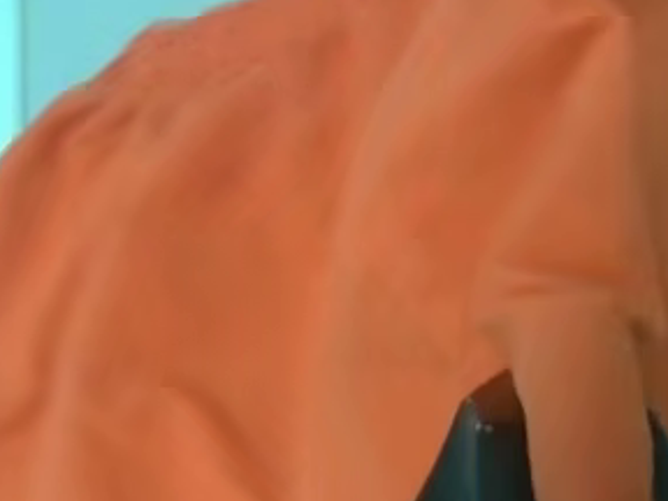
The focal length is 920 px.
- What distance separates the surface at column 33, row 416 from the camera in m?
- 0.234 m
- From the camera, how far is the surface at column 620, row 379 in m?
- 0.071 m
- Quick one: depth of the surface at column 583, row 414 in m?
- 0.069 m
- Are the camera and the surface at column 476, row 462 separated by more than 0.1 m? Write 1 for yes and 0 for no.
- 0
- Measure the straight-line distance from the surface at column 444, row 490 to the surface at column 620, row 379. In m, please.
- 0.017 m
